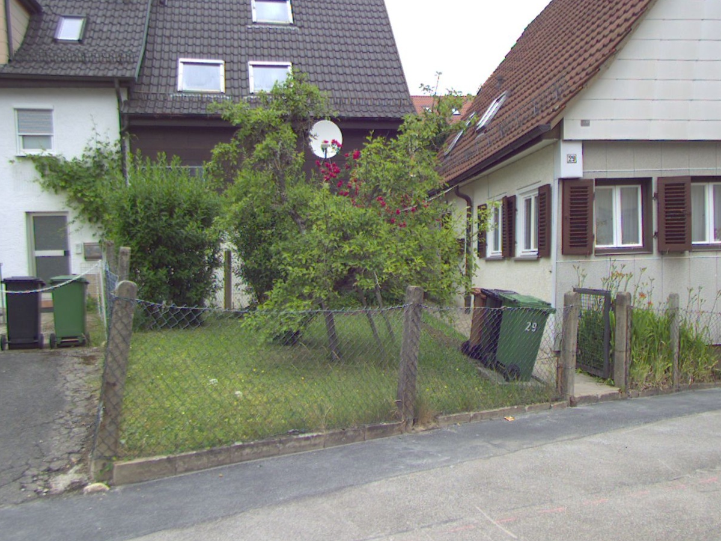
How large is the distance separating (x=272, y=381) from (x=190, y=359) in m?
1.41

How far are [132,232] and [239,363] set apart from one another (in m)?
3.29

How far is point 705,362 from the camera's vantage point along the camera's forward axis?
8.25 metres

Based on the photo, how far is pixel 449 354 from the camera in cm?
751

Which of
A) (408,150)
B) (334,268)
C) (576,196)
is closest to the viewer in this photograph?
(334,268)

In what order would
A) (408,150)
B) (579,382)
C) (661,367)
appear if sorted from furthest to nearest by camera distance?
1. (661,367)
2. (579,382)
3. (408,150)

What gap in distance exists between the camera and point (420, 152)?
6.58 metres

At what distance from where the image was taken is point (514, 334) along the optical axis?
661 centimetres

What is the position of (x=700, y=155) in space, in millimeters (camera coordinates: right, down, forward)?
(5016, -1630, 8810)

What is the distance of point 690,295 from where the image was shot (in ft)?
28.6

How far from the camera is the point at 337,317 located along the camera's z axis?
1048cm

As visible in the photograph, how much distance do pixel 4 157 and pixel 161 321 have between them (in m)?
7.50

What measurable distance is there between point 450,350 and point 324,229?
109 inches

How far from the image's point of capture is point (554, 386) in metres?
6.58

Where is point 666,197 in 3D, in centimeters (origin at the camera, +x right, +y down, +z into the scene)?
(441, -101, 859)

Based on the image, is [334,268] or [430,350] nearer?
[334,268]

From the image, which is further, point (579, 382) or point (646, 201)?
point (646, 201)

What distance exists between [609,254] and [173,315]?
6.81m

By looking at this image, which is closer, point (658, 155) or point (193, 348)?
point (193, 348)

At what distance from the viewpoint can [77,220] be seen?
1392cm

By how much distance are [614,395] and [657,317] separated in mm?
1384

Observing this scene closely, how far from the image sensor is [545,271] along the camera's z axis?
8.86 meters

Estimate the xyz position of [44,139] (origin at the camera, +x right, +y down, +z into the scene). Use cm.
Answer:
(-746, -297, 1405)
